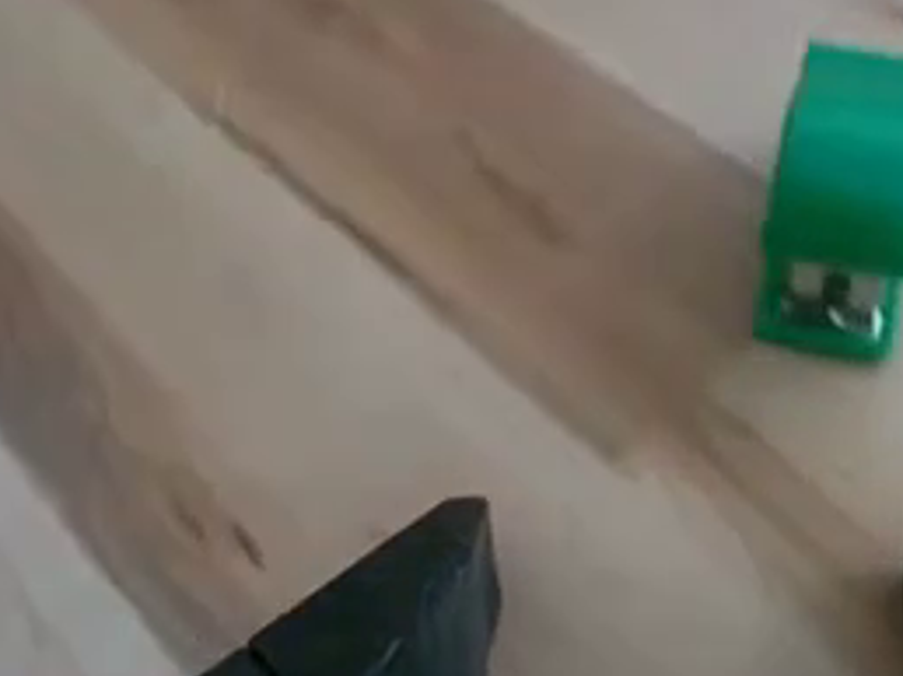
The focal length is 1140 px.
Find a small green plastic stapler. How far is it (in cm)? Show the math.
Position in the image: (855, 194)
Edges: (826, 358), (881, 52)
Size in the image = √((881 − 826)² + (358 − 52)²) = 311 px
Actual size ≈ 3.0 cm
Distance = focal length × actual size / size in the image = 1140 × 3.0 / 311 = 11.0 cm
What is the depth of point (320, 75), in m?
0.132
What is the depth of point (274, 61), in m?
0.133
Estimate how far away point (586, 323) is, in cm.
11.2
